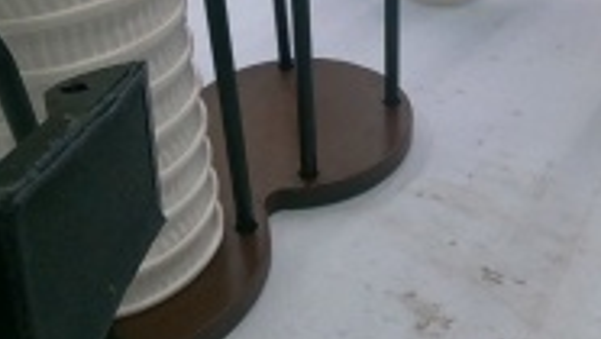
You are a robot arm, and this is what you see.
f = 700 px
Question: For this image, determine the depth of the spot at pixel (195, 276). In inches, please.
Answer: I'd say 9.6 in.

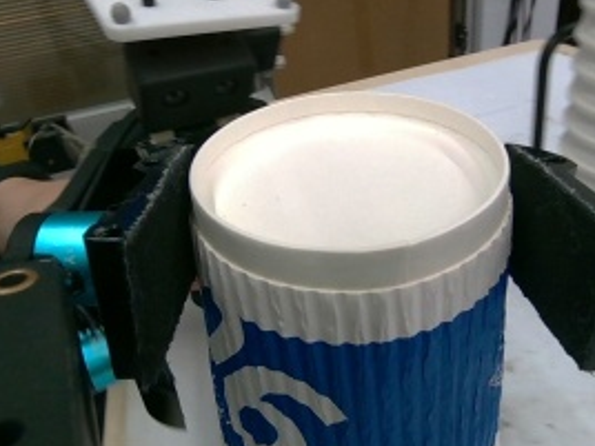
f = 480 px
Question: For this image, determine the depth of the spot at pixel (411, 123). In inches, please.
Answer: I'd say 4.4 in.

